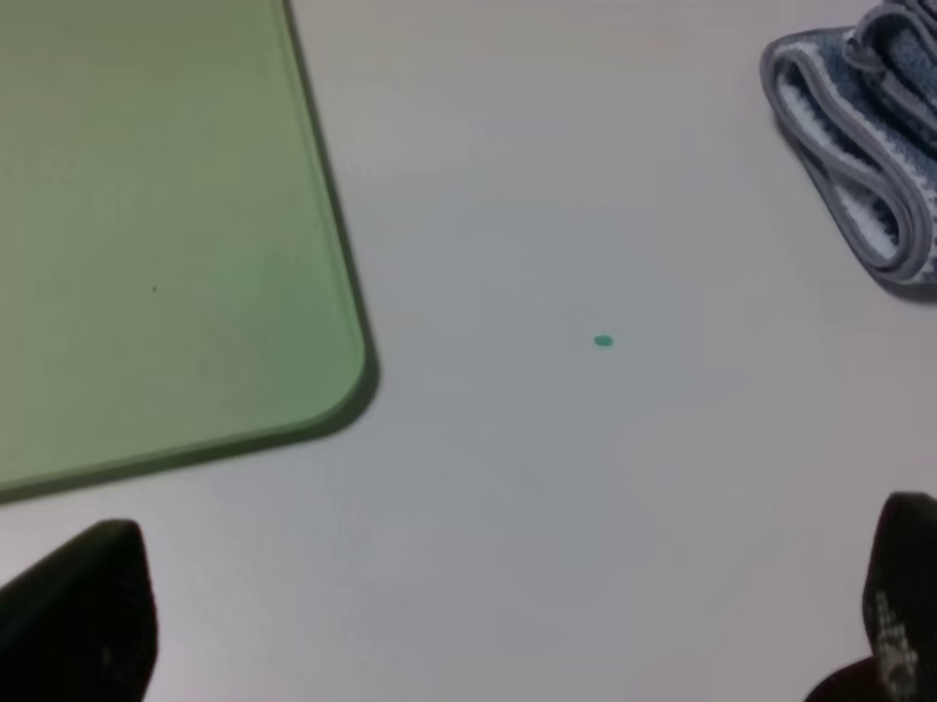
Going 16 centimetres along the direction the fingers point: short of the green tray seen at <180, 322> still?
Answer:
Yep
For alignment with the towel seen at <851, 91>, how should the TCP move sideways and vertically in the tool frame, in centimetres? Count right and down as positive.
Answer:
18.1, -2.4
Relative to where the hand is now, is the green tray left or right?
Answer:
left
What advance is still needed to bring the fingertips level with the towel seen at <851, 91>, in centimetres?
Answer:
34.8
